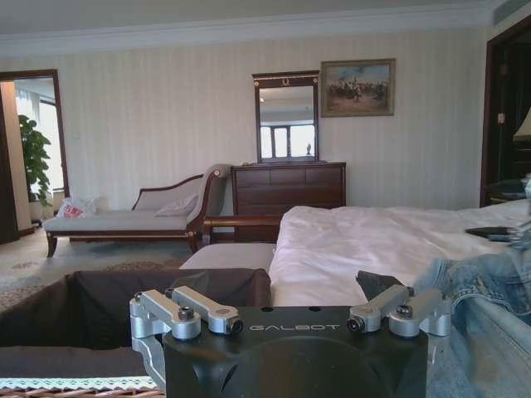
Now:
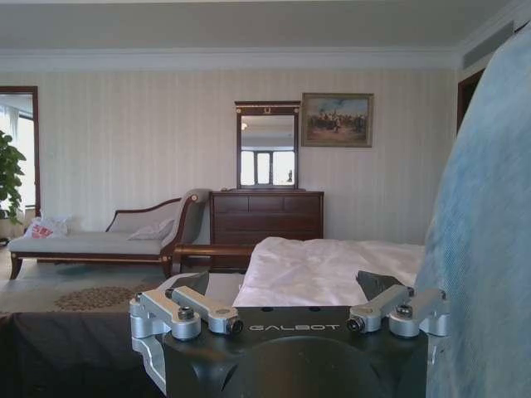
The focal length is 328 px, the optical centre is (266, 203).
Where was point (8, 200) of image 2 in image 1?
[37, 183]
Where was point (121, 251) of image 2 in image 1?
[149, 228]
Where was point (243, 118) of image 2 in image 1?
[261, 91]
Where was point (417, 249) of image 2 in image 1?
[446, 213]
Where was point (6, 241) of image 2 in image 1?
[38, 223]
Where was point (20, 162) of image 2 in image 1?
[45, 146]
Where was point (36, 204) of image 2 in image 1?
[65, 186]
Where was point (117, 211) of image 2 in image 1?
[142, 190]
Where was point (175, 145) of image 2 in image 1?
[194, 122]
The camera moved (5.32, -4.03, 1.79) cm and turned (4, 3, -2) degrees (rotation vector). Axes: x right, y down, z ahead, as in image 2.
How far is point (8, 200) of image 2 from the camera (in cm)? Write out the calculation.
Match in image 1: (37, 183)
Lens distortion: small
With the camera's turn undone = (37, 183) rotated by (-4, -3, 2) degrees = (12, 197)
Parallax in x = 12 - 8 = 4 px, too small to triangulate
Estimated depth: about 479.3 cm
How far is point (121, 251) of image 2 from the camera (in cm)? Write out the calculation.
Match in image 1: (149, 228)
Lens distortion: small
With the camera's turn undone = (149, 228) rotated by (-4, -3, 2) degrees = (127, 247)
Parallax in x = 127 - 121 = 6 px, too small to triangulate
Estimated depth: about 307.1 cm
